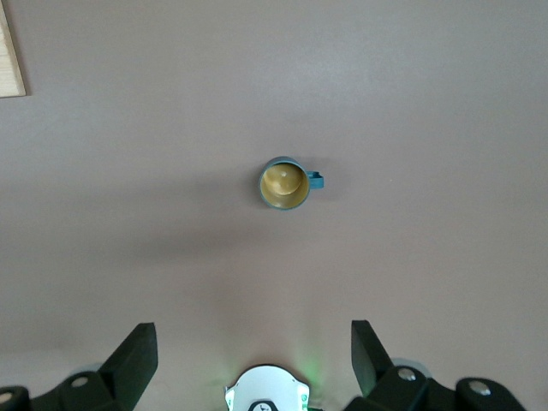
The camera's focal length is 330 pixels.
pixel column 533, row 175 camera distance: 61.7 cm
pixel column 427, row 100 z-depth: 58.4 cm
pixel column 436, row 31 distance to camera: 55.4 cm
